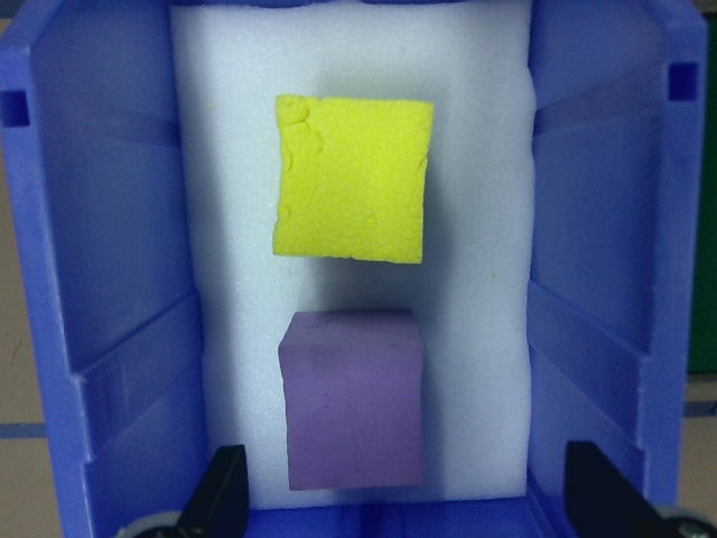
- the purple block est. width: 2.2 inches.
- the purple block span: 3.1 inches.
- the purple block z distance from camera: 8.3 inches.
